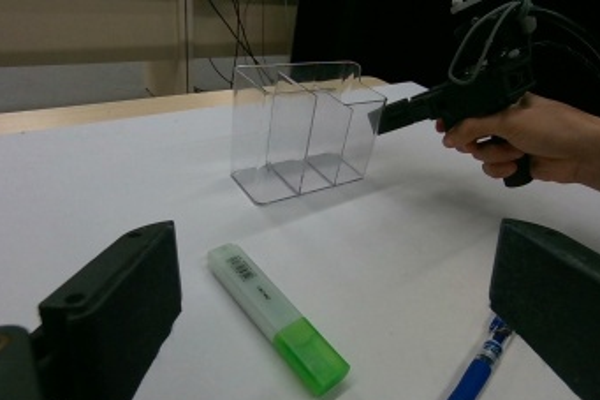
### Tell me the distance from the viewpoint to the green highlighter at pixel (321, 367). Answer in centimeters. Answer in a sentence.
Looking through the camera, the green highlighter at pixel (321, 367) is about 20.3 cm away.

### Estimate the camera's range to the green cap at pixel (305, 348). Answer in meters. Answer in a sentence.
The green cap at pixel (305, 348) is at a depth of 0.211 m.

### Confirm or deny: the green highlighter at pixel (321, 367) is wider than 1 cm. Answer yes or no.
Yes

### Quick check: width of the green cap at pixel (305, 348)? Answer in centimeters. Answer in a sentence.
Side to side, the width of the green cap at pixel (305, 348) is about 2.4 cm.

